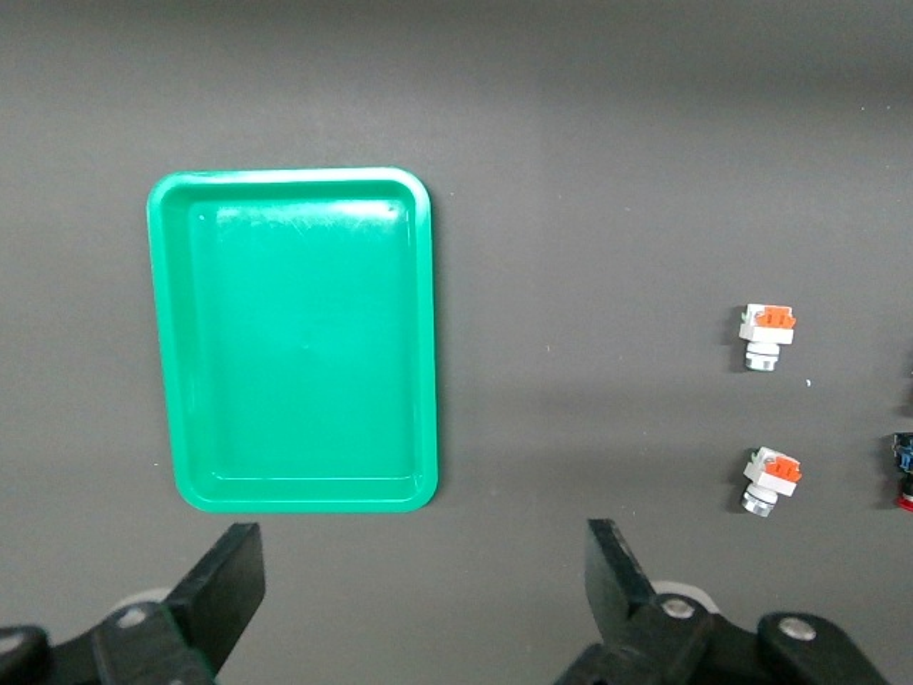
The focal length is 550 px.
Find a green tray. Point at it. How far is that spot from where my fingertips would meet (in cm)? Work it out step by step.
Where the fingertips would meet: pixel (426, 557), depth ≈ 16.4 cm
Green tray: pixel (293, 274), depth ≈ 54.2 cm
Forward = object depth − fingertip depth = 54.2 − 16.4 = 37.8 cm
Right of the fingertips ≈ -15.4 cm
Down from the fingertips ≈ -13.5 cm
Distance = √(forward² + right² + down²) = √(37.8² + (-15.4)² + (-13.5)²) = 43.0 cm
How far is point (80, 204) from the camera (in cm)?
53.7
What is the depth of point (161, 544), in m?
0.59
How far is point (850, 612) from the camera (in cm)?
58.8
